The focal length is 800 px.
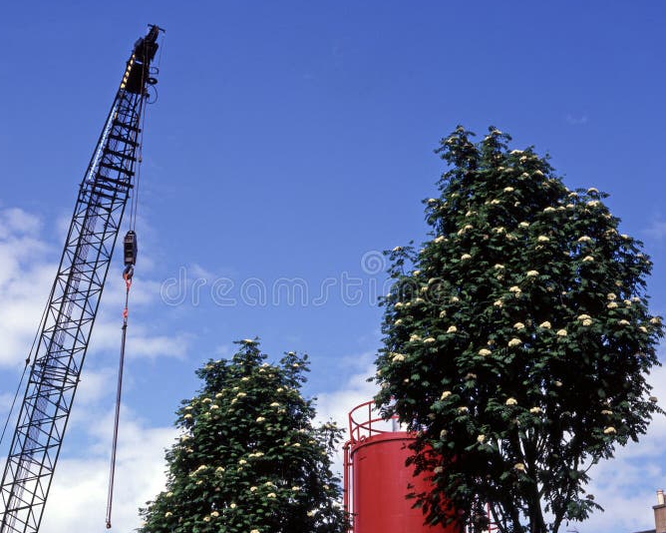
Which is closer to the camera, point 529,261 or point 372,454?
point 529,261

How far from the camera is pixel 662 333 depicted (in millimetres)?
18553

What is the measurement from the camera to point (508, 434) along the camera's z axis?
17734 mm

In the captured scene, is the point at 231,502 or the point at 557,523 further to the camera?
the point at 231,502

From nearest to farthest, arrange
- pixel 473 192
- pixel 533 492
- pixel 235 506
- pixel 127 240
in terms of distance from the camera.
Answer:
pixel 533 492, pixel 473 192, pixel 235 506, pixel 127 240

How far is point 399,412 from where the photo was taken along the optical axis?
19440mm

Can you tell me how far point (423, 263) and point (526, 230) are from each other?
2672 millimetres

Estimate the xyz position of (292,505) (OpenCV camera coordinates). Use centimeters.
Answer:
(-134, 793, 2647)

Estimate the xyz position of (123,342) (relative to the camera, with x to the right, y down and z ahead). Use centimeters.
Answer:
(-1152, 419, 4364)

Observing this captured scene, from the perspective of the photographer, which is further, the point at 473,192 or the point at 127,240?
the point at 127,240

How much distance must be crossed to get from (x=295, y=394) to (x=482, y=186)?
1199 centimetres

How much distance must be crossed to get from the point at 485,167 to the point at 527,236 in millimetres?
2410

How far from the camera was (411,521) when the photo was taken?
2688cm

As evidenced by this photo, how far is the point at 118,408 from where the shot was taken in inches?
1639

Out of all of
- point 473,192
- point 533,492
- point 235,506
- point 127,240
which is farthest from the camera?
point 127,240

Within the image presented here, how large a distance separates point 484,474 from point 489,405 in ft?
6.55

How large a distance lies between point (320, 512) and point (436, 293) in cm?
1112

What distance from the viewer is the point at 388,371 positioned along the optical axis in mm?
19181

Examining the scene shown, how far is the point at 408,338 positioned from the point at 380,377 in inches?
47.5

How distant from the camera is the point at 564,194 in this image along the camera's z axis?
20.6 metres

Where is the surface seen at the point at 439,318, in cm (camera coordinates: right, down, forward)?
(248, 123, 1879)

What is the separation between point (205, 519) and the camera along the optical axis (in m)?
24.9

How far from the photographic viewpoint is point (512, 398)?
56.4ft
